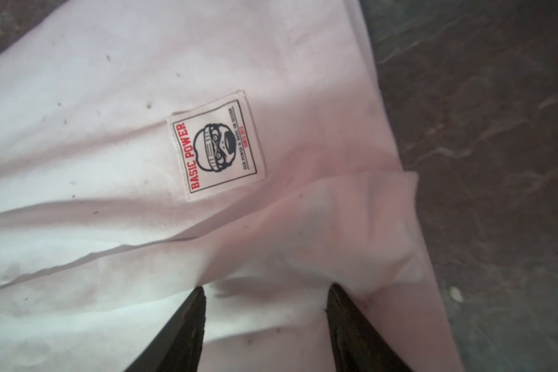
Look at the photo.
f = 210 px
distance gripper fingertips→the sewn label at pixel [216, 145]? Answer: Approximately 6.8 centimeters
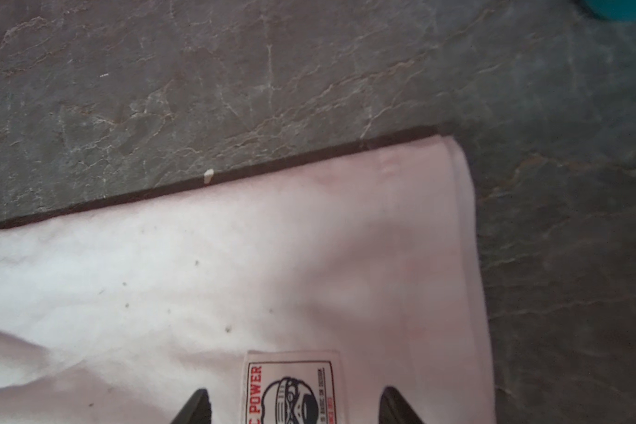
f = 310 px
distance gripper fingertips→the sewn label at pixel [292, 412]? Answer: Approximately 3.4 centimeters
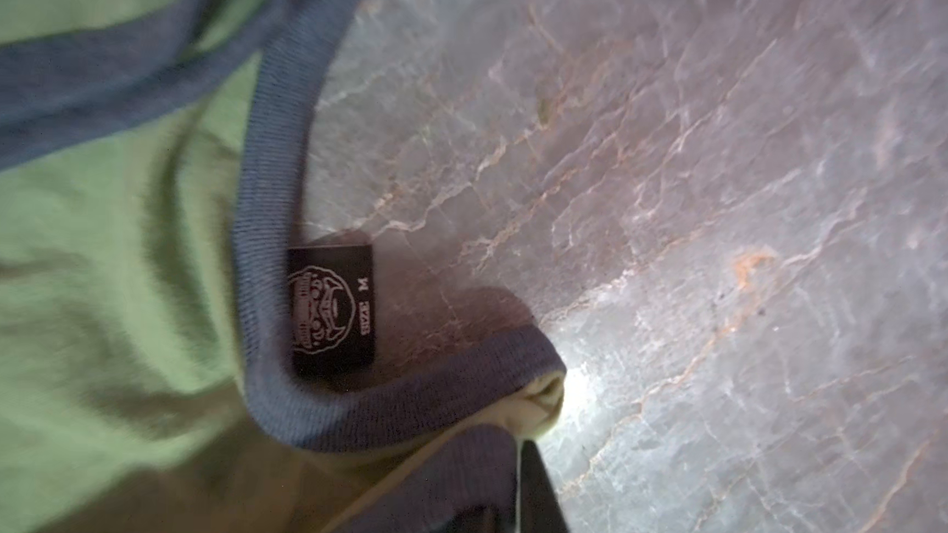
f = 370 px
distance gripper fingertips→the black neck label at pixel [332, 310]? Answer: Approximately 7.1 centimeters
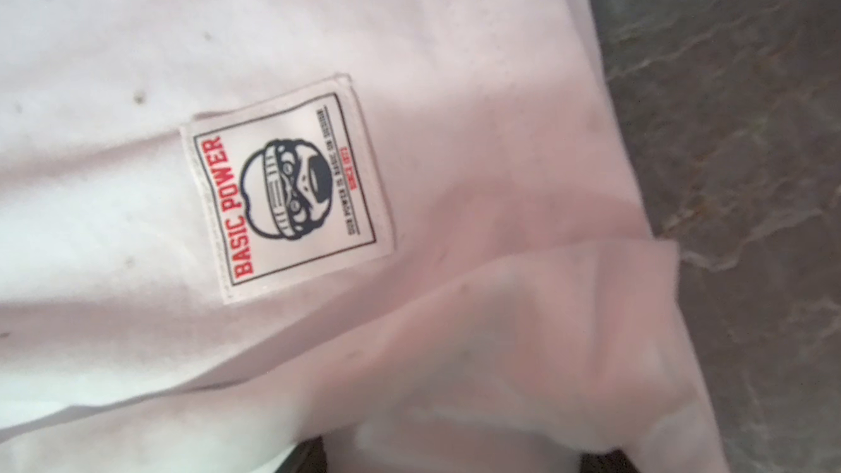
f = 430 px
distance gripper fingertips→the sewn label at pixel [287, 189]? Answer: Approximately 6.5 centimeters
